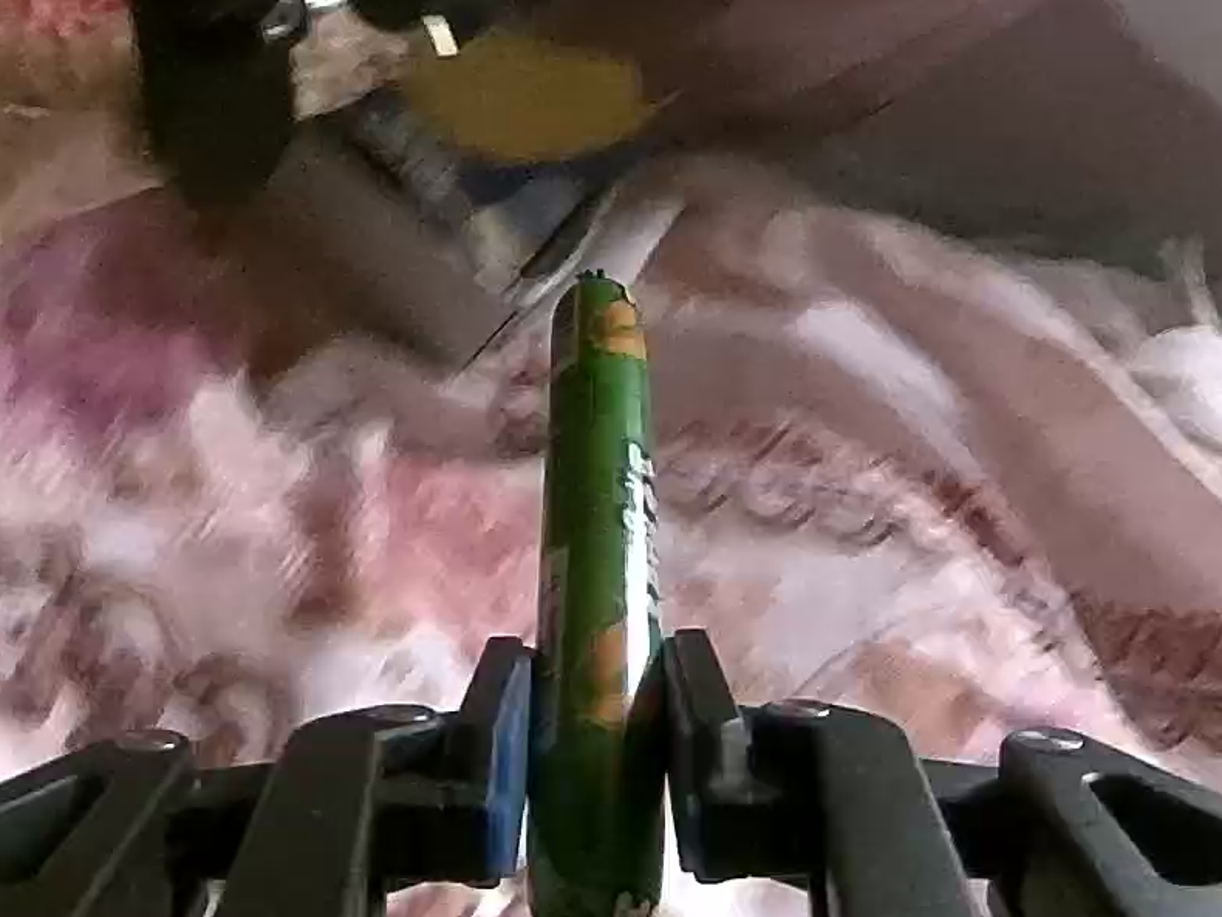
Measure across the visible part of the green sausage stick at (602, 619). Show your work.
True size ≈ 1.4 cm
Endpoints: (538, 617), (660, 621)
Apparent size = √((660 − 538)² + (621 − 617)²) = 122 px
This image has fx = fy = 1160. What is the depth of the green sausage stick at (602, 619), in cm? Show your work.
Depth = focal length × true size ÷ apparent size = 1160 × 1.4 ÷ 122 = 13.3 cm
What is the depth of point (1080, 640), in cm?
34.9
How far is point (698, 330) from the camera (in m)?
0.384
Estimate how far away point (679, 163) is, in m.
0.553
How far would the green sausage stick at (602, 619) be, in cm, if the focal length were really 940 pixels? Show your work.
Depth = focal length × true size ÷ apparent size = 940 × 1.4 ÷ 122 = 10.8 cm
